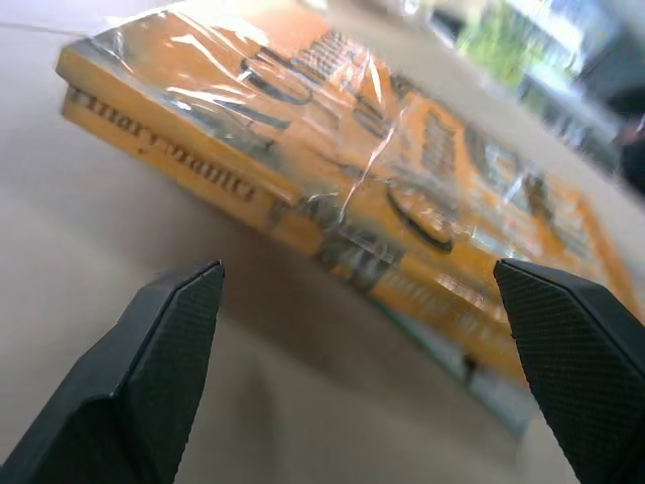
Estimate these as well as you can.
- whats closer to the camera the surface at (378, 327) or the surface at (384, 264)
= surface at (384, 264)
- The surface at (297, 53) and the surface at (375, 279): which of them is farther from the lens?
= surface at (297, 53)
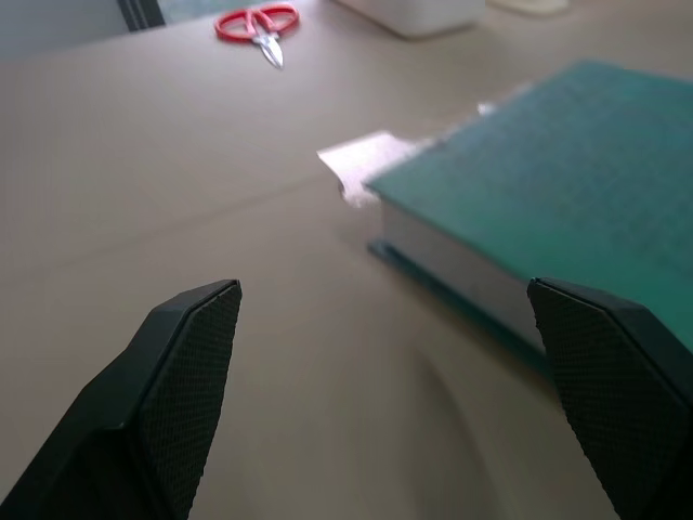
- whats closer to the camera the surface at (684, 180) or the surface at (636, 387)
= surface at (636, 387)
- The surface at (271, 494) and the surface at (402, 204): which of them is farther from the lens?
= surface at (402, 204)
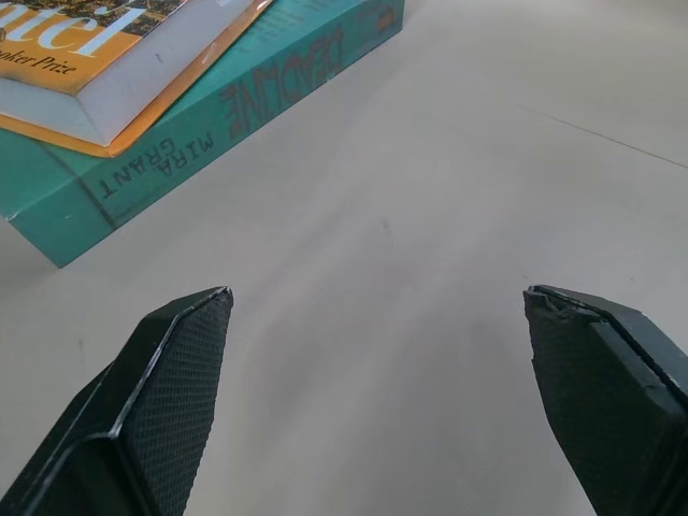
- whats closer to the camera the surface at (33, 61) or the surface at (245, 102)
= surface at (33, 61)
- The surface at (212, 41) and the surface at (73, 84): which of them is farther from the lens?
= surface at (212, 41)
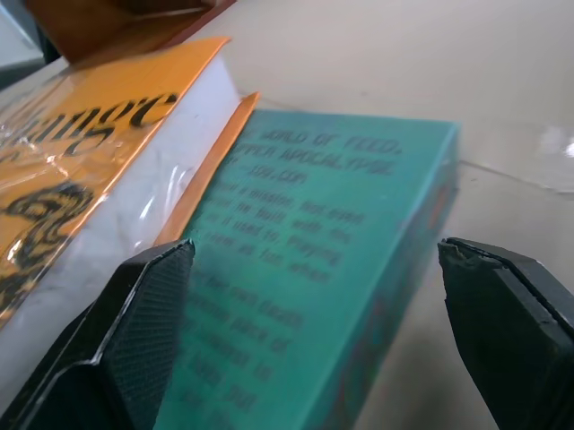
- whats closer to the camera the surface at (173, 193) or the surface at (56, 236)
= surface at (56, 236)
- The surface at (450, 128) and the surface at (293, 396): which of them is farther from the lens?
= surface at (450, 128)
